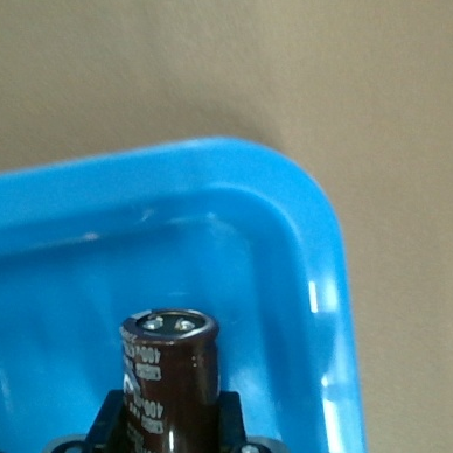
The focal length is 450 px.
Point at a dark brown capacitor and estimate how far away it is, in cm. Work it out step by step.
Pixel: (169, 343)
Opposite edges: (128, 419), (218, 417)
Size in pixels = √((218 − 128)² + (419 − 417)²) = 90 px
Actual size ≈ 2.7 cm
Depth = focal length × actual size / size in pixels = 450 × 2.7 / 90 = 13.5 cm
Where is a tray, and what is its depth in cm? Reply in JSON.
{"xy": [1, 280], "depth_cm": 15.8}
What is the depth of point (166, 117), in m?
0.153
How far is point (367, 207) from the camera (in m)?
0.160
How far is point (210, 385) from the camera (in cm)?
13.6
